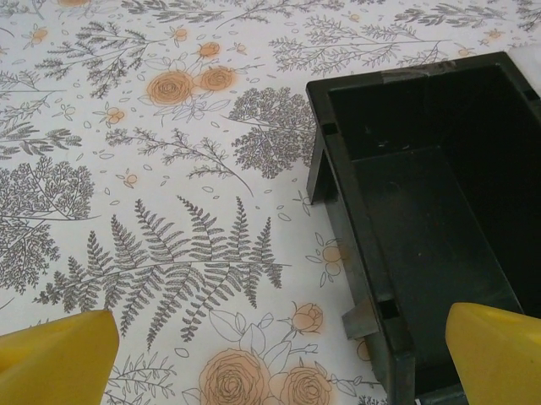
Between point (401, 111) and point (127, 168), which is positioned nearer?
point (401, 111)

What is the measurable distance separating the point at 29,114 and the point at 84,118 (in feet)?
0.16

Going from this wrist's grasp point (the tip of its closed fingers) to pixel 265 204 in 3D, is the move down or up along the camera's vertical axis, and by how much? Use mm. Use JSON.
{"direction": "up", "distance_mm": 33}

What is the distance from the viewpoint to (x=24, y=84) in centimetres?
29.0

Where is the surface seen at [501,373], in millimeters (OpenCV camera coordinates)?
(51, 38, 72)

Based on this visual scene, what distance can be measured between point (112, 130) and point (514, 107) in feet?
0.92

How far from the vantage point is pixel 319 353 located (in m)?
0.19

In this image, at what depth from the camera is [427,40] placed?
1.008 ft

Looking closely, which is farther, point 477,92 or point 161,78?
point 161,78

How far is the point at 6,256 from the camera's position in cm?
22.1

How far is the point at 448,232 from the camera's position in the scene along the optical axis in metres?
0.22

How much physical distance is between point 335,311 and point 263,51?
235 mm

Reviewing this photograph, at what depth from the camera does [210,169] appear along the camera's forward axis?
0.25 m

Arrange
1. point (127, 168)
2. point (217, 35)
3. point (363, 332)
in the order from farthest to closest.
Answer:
1. point (217, 35)
2. point (127, 168)
3. point (363, 332)

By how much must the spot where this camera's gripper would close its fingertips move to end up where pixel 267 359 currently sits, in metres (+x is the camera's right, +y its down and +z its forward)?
(-0.005, 0.057, 0.097)

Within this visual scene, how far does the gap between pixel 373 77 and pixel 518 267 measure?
5.65 inches

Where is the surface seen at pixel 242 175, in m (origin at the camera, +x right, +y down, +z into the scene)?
(-0.023, -0.020, 0.246)

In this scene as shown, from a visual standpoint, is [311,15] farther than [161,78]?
Yes

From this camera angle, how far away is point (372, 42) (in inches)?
12.07

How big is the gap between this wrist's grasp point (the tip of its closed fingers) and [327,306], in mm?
118

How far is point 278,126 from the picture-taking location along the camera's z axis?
10.45 inches

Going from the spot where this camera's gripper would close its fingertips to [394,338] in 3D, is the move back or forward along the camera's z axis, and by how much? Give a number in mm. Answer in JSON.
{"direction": "forward", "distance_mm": 29}

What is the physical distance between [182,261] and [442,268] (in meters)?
0.17

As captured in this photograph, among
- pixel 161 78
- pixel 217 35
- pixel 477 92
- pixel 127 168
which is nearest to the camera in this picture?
pixel 477 92

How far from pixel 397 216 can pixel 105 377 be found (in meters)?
0.19

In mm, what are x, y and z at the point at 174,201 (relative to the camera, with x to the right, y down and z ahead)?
(-71, -1, 237)

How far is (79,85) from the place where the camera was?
289 millimetres
